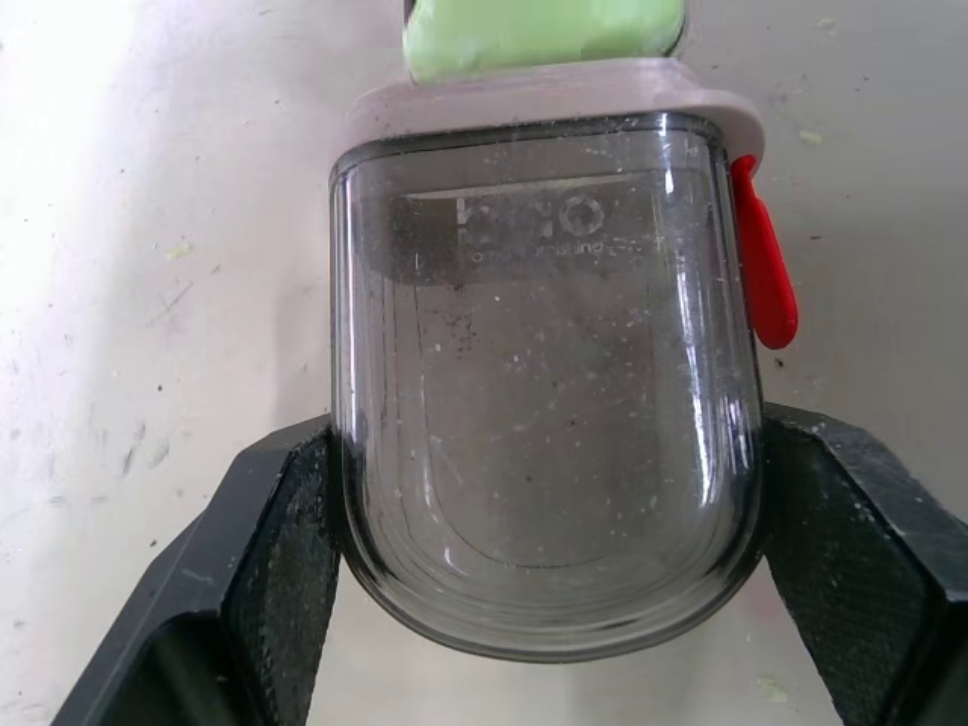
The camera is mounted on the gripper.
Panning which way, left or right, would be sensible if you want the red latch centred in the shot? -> right
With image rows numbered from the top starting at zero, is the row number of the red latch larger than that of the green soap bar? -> yes
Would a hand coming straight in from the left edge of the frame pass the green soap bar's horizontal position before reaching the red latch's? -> yes
